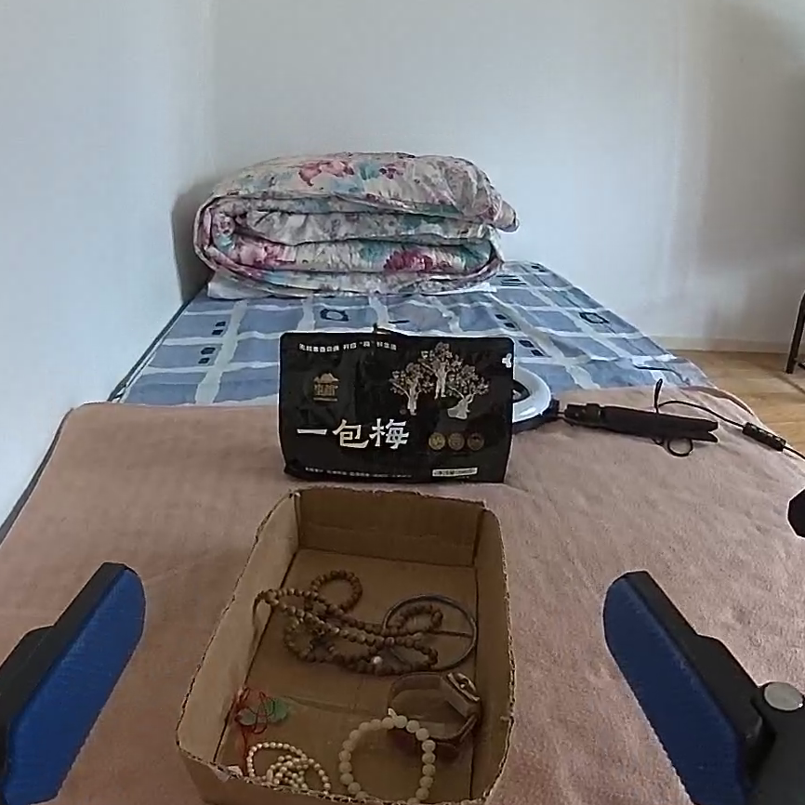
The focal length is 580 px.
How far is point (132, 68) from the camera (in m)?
0.817
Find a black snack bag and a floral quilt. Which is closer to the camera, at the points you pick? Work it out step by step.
Black snack bag: at (368, 405), depth ≈ 57.2 cm
Floral quilt: at (348, 220), depth ≈ 125.0 cm
Depths: 57.2 < 125.0
Answer: black snack bag
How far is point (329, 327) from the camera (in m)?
1.091
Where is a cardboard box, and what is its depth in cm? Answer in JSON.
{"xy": [410, 544], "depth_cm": 46.6}
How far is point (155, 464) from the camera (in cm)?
60.3
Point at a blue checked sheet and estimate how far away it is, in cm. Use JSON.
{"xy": [218, 350], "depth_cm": 99.5}
